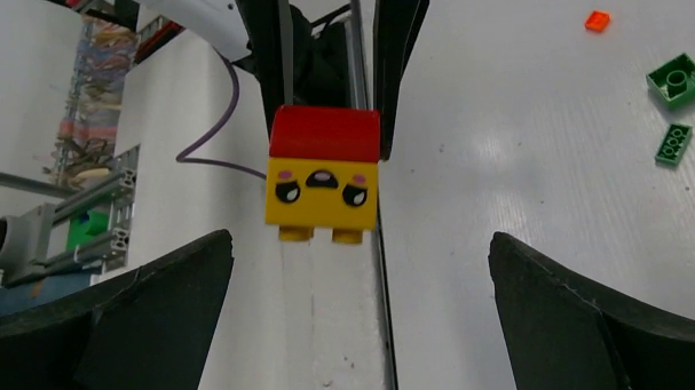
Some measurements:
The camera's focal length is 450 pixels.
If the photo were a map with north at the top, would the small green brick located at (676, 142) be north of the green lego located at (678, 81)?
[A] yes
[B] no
B
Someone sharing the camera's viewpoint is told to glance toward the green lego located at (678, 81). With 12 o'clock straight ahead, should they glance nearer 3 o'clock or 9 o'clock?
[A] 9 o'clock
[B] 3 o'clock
B
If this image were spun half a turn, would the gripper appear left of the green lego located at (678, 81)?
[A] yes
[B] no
B
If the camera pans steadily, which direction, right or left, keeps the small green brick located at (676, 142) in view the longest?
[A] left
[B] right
B
